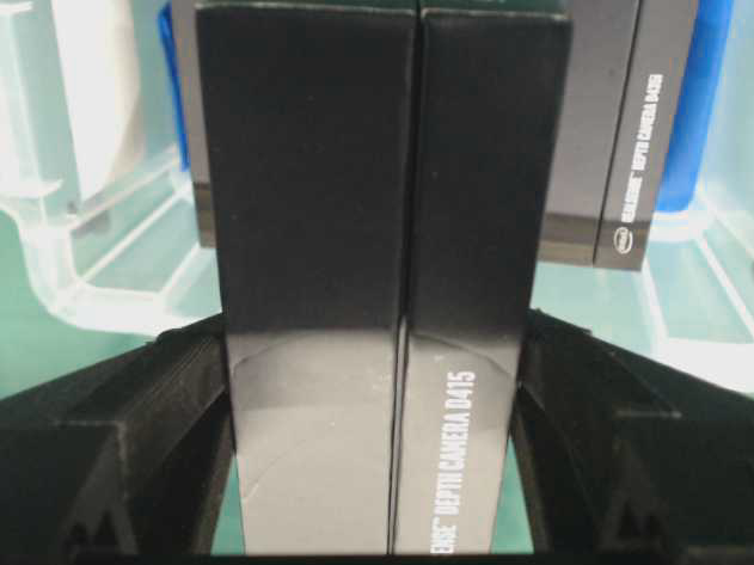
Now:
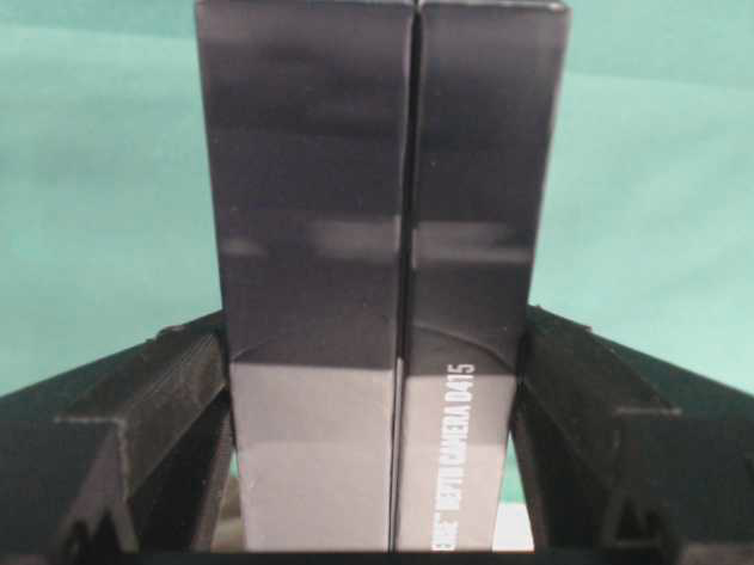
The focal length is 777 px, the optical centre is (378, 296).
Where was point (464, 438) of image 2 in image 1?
moved
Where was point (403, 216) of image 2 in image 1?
moved
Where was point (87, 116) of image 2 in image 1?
hidden
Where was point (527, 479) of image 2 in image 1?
on the gripper
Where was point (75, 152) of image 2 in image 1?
hidden
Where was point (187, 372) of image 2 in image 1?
on the gripper
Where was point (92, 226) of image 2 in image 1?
hidden
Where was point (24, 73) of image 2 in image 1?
hidden
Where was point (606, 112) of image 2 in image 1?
hidden
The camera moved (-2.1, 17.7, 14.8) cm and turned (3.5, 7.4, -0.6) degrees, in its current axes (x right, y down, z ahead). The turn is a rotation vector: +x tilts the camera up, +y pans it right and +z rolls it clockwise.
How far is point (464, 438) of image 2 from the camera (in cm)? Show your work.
Match in image 1: it moved, so can't triangulate
Depth by eye ≈ 14.5 cm
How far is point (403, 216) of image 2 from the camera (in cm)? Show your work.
Match in image 1: it moved, so can't triangulate
Depth by eye ≈ 12.4 cm
